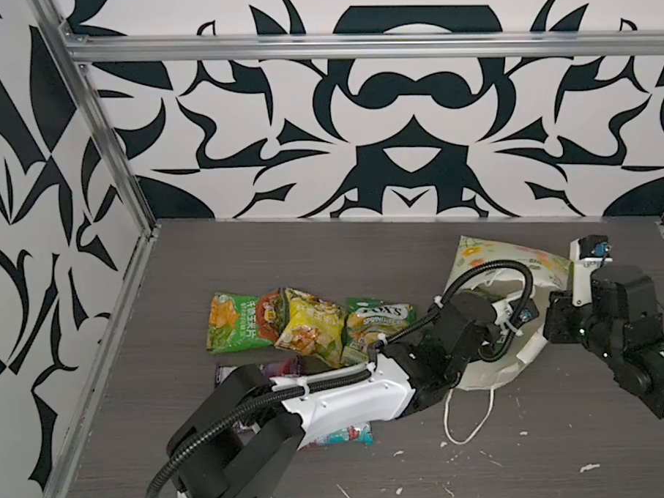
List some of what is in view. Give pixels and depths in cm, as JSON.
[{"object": "green red snack bag", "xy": [239, 322], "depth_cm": 102.1}, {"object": "yellow chips snack bag", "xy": [313, 326], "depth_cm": 97.9}, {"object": "teal mint candy bag", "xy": [364, 434], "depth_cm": 90.2}]
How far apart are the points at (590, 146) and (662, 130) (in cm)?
13.7
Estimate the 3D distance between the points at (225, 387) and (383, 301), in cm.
59.4
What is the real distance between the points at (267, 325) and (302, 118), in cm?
41.1
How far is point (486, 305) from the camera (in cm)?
69.9
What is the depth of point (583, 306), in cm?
72.2
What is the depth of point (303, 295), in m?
1.034
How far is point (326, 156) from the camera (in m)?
1.152
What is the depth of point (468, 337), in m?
0.676
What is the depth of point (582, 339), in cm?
70.2
